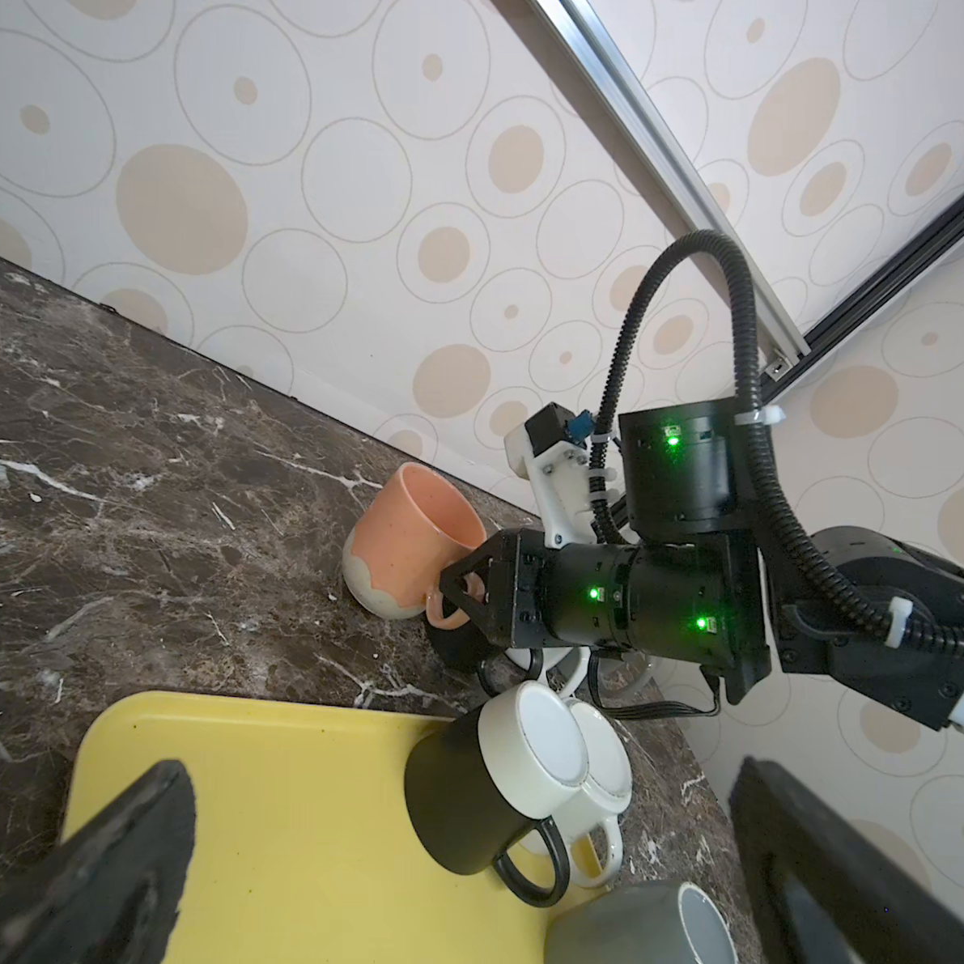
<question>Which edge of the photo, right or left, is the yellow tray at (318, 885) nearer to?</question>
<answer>left</answer>
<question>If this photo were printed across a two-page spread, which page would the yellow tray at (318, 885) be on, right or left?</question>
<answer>left</answer>
